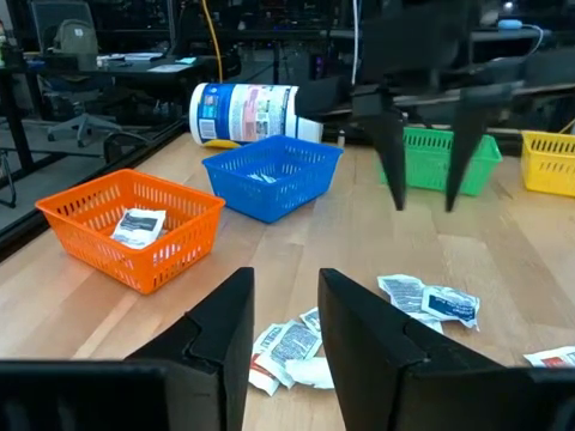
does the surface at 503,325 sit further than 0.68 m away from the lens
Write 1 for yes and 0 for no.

0

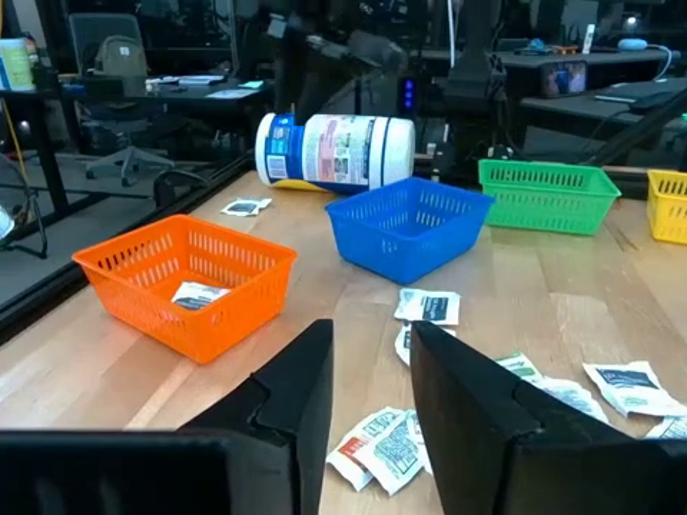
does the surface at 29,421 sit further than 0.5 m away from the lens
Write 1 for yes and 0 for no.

0

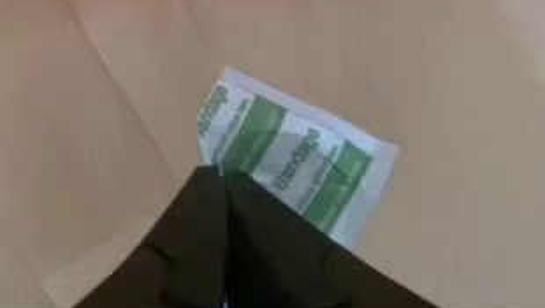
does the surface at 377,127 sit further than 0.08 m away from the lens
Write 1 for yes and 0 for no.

1

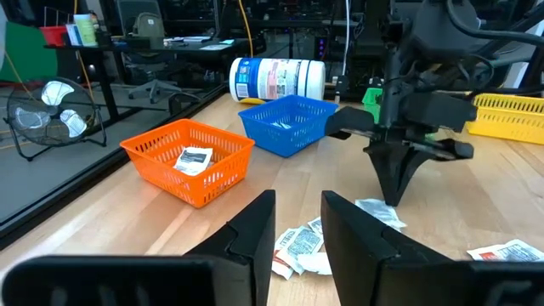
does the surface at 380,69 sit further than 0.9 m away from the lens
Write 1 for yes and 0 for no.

0

